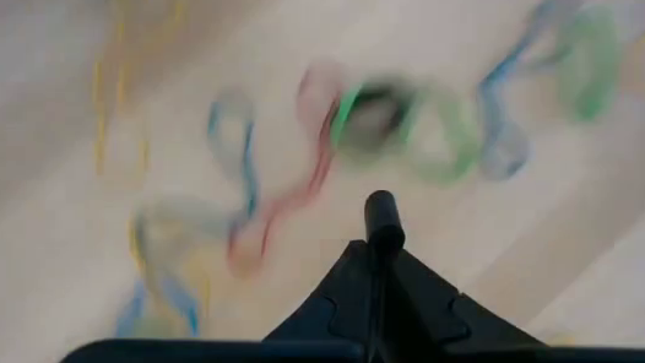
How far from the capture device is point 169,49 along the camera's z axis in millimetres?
269

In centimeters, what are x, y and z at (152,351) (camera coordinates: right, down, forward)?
(-1.5, 1.5, 3.5)

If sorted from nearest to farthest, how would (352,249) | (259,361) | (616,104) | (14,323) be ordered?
(259,361), (352,249), (14,323), (616,104)

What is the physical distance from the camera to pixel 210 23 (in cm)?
27.2

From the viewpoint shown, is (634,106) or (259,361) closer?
(259,361)

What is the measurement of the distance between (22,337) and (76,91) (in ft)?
0.53

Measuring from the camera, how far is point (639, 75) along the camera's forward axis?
0.28m

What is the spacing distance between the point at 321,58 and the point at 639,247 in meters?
0.26

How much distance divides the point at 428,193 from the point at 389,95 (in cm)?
7.2

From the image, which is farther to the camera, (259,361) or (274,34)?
(274,34)

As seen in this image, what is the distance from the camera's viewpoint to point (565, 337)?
26.8 cm

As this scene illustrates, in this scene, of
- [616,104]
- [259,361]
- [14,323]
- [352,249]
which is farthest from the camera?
[616,104]

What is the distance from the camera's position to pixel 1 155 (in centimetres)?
25.8

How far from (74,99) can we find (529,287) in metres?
0.33

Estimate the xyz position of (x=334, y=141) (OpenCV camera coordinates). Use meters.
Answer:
(0.008, -0.027, 0.270)

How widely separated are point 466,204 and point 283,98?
0.14m

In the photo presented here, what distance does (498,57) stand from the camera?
281mm

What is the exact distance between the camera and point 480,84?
27.8cm

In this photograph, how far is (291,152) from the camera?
26.8 cm

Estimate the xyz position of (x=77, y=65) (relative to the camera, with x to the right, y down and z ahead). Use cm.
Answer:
(-16.3, -7.7, 26.5)

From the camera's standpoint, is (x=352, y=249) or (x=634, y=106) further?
(x=634, y=106)

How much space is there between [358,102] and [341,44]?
0.138 ft

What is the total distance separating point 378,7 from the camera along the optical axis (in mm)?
279
